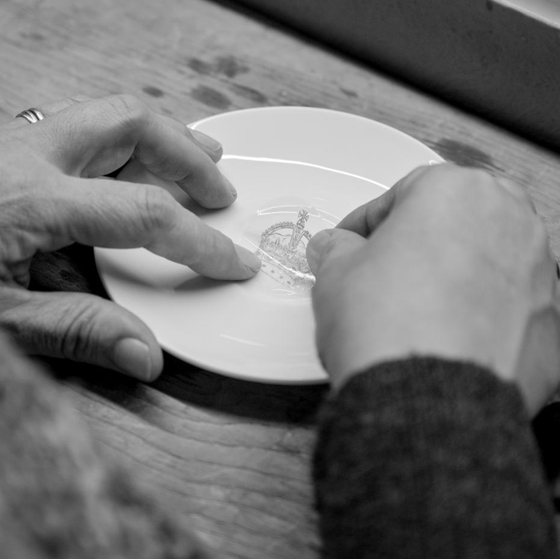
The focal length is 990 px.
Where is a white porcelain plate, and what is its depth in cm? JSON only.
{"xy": [266, 222], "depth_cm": 41.9}
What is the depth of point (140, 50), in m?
0.494
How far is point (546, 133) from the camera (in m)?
0.454
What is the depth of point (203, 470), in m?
0.342
